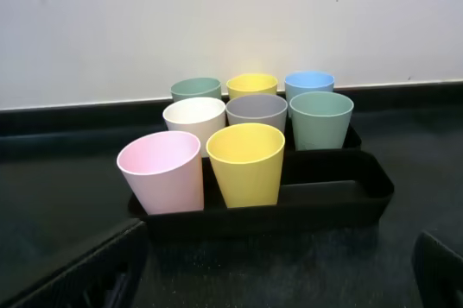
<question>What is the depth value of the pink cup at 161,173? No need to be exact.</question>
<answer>0.23 metres</answer>
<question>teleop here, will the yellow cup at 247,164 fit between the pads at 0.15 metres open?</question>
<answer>yes</answer>
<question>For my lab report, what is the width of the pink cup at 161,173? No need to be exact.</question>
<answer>0.07 metres</answer>
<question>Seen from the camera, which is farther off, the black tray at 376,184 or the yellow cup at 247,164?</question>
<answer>the black tray</answer>
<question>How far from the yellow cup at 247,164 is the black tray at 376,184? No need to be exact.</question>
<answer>0.15 metres</answer>
